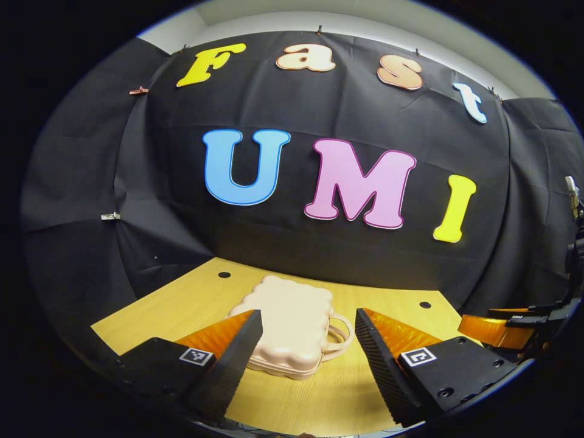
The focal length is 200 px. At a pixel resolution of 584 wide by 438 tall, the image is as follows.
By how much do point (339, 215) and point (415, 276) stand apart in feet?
1.473

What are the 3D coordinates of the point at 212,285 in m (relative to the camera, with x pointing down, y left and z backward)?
(0.281, 0.309, -0.658)

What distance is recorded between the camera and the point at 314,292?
1.605ft

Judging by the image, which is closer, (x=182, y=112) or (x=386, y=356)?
(x=386, y=356)

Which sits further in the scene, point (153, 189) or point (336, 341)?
point (153, 189)

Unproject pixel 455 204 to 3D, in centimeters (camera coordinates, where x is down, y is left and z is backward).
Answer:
(-6.8, -61.5, -54.1)

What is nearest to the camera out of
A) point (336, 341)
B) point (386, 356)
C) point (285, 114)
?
point (386, 356)

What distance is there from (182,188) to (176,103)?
1.467 feet

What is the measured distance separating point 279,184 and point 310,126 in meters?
0.248

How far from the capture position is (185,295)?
0.551 meters

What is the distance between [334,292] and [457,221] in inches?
23.16

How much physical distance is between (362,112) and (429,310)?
0.871 meters

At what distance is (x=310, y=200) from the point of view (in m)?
0.649

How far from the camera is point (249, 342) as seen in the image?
0.367 ft

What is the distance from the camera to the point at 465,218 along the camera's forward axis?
0.544 metres

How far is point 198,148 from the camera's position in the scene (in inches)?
25.38

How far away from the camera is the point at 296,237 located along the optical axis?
27.87 inches

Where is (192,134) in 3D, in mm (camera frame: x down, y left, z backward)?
(-377, 400, -630)

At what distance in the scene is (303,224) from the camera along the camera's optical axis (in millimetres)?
684

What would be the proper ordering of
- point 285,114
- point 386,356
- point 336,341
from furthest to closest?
point 285,114, point 336,341, point 386,356

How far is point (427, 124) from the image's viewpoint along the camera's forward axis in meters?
0.499

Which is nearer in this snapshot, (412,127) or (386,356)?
(386,356)

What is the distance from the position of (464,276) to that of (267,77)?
1.266 m
